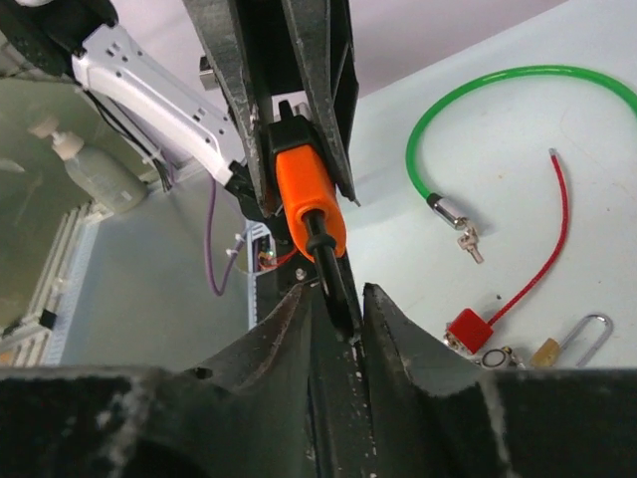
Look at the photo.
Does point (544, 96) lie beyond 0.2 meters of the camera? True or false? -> True
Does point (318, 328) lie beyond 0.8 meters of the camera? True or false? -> False
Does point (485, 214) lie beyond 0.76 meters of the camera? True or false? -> False
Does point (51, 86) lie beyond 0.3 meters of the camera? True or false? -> True
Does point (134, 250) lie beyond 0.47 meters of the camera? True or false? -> True
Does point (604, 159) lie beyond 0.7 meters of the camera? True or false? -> False
